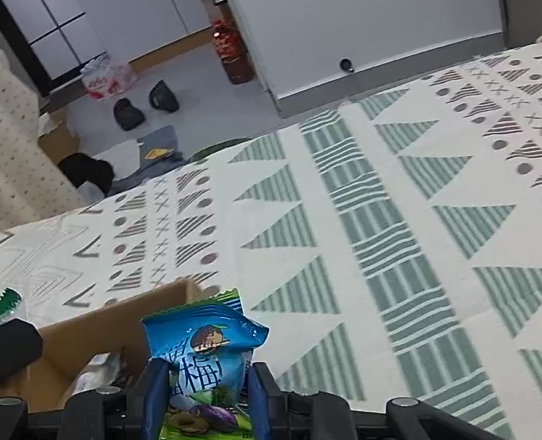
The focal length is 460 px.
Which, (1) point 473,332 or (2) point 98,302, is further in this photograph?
(2) point 98,302

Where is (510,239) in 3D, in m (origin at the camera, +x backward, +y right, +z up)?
(-0.354, 0.205, -0.013)

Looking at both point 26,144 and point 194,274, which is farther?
point 26,144

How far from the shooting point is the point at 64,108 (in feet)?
8.644

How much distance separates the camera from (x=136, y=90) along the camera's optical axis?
2.363 meters

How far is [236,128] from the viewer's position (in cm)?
166.9

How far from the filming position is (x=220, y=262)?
0.454 metres

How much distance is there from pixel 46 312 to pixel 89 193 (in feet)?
2.778

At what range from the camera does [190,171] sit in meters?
0.600

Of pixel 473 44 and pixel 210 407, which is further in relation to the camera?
pixel 473 44

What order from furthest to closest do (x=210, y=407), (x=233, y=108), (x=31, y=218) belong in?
(x=233, y=108) → (x=31, y=218) → (x=210, y=407)

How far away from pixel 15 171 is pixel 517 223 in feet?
2.819

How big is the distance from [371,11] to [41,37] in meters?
2.485

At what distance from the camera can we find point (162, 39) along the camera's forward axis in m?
2.550

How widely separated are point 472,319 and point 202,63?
2.257m

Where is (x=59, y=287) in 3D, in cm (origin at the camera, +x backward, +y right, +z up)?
(-52.5, -26.2, -8.1)

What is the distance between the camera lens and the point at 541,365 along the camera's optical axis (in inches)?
10.45

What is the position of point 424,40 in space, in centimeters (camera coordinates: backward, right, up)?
(-151.3, 56.5, 64.8)

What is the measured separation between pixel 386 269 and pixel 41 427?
33.7cm

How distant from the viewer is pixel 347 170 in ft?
1.649

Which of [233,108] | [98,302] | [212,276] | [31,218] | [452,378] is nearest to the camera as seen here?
[452,378]

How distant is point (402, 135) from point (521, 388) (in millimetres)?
326

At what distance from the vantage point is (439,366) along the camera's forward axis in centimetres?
29.6
